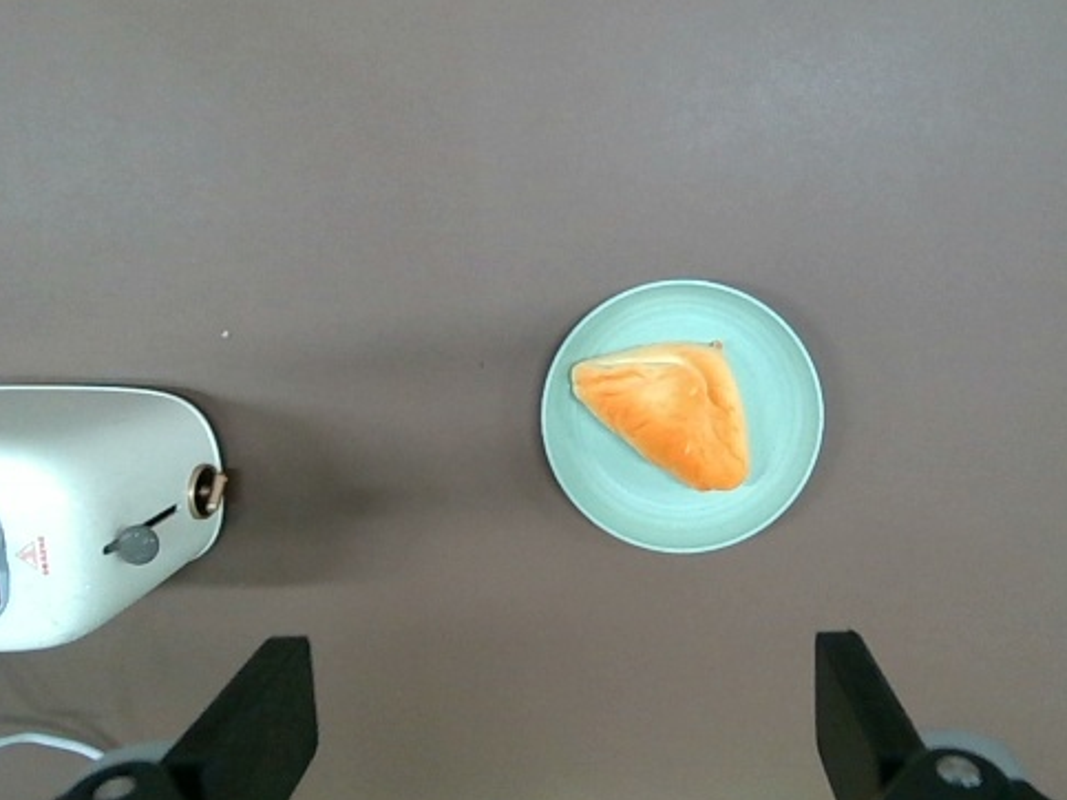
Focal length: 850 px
Where along the depth axis is the small round knob, counting from the camera? Use a full sentence.
=> From where the picture was taken, the small round knob is about 605 millimeters away.
Find the true width of the triangular pastry. Tell me briefly.
=> The breadth of the triangular pastry is about 91 millimeters.
Give me the direct distance from the toaster button at (133,544) to the small round knob at (204,491). Use a full sentence.
=> distance from the toaster button to the small round knob is roughly 100 millimeters
